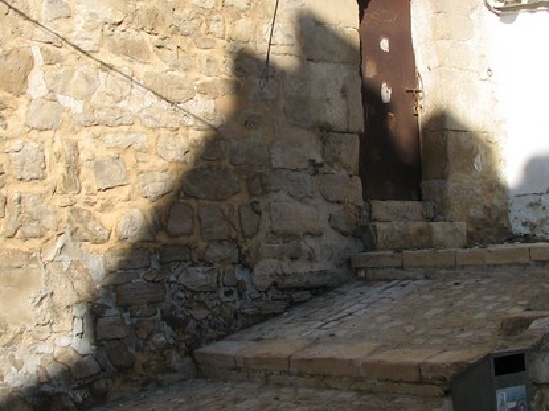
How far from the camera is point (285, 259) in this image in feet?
22.7

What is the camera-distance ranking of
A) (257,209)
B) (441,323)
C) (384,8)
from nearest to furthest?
(441,323) → (257,209) → (384,8)

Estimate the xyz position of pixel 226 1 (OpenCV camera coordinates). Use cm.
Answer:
(-32, -136, 680)

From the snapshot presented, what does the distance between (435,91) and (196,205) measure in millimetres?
2601

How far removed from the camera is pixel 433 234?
25.1ft

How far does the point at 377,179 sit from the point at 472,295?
1988 millimetres

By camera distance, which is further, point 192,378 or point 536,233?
point 536,233

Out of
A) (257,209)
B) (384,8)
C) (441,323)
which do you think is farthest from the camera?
(384,8)

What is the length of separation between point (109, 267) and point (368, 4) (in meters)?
3.26

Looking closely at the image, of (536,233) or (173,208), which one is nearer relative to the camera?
(173,208)

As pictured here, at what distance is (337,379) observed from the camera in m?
5.40

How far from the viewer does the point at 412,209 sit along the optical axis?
25.8 feet

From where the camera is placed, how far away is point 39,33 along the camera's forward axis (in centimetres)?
591

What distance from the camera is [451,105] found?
8168mm

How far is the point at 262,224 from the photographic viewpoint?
22.4 ft

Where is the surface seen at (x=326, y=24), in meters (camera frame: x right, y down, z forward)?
(0.37, -1.31, 7.34)

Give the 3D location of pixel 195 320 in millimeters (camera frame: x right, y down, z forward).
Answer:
(-500, 724, 6430)

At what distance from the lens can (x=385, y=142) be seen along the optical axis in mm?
8008

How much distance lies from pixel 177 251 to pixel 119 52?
1.29m

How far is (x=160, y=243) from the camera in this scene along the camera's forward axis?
20.7ft

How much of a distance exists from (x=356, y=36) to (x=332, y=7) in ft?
1.01

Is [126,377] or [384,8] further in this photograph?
[384,8]

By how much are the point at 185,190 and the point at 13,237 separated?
3.97ft
